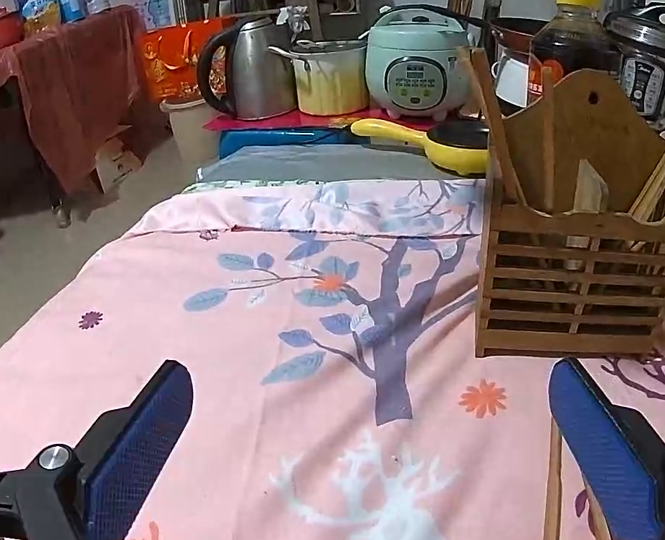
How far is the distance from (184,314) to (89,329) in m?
0.092

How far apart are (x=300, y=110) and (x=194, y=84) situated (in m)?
1.090

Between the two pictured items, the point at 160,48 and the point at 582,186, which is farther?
the point at 160,48

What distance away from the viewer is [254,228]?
490 millimetres

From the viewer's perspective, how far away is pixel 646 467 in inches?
2.39

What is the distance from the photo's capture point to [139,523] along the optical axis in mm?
202

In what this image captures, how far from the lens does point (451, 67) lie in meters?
0.742

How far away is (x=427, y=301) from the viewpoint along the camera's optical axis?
1.153 feet

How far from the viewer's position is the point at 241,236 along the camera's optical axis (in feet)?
1.577

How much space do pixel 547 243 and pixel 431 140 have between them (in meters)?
0.412

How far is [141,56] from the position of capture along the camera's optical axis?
170.4 cm

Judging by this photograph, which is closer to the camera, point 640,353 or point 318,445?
point 318,445

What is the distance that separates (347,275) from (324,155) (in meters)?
0.396

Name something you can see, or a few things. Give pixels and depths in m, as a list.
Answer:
- pink desk (240,326): 0.347 m

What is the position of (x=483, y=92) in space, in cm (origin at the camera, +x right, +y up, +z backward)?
(7.3, 8.6, -19.5)

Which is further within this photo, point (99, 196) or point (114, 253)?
point (99, 196)

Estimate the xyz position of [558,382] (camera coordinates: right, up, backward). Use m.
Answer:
(0.060, -0.031, -0.106)

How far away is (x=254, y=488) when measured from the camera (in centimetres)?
22.5
